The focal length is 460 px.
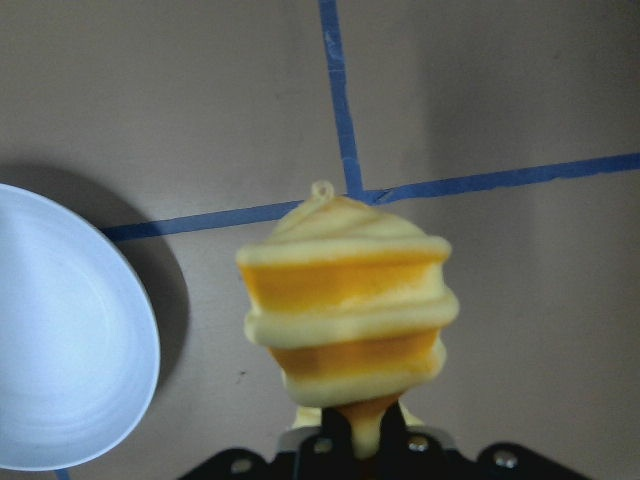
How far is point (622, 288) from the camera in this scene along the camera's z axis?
0.299 meters

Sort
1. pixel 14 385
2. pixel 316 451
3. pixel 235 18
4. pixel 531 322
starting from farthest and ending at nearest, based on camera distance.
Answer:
pixel 14 385 → pixel 531 322 → pixel 235 18 → pixel 316 451

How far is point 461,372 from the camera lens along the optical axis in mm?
318

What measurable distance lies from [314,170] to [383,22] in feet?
0.303

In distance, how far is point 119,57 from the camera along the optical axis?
268 mm

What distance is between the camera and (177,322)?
31.3cm

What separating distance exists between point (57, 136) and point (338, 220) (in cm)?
23.4

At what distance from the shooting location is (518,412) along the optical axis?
1.066 feet

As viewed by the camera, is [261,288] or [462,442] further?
[462,442]

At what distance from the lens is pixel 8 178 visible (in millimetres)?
289

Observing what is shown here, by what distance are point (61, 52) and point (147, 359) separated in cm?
19.3

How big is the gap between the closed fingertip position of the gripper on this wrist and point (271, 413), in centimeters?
18.9

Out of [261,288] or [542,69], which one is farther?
[542,69]

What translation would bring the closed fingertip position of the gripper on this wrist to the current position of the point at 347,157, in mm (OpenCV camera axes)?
(2, -108, 121)

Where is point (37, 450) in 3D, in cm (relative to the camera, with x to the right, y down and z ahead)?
(-20.2, 15.0, 32.1)

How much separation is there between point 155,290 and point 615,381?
319 millimetres

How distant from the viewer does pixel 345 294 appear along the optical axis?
0.400ft

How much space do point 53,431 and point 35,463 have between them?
0.072 feet

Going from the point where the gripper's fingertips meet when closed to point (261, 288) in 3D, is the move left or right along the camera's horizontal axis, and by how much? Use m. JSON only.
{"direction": "left", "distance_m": 0.028}

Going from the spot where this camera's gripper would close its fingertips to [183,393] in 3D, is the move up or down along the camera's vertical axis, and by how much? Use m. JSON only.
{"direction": "down", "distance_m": 0.051}

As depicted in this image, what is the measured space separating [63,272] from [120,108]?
11.4 centimetres

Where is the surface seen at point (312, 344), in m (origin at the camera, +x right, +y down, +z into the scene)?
(-0.004, 0.028, 0.121)

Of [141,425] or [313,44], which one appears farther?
[141,425]

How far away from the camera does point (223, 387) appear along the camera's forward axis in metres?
0.325

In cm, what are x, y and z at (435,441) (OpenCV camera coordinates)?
(2.7, 5.0, 11.4)

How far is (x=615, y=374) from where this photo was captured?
315 mm

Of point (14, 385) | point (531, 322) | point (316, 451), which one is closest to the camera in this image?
point (316, 451)
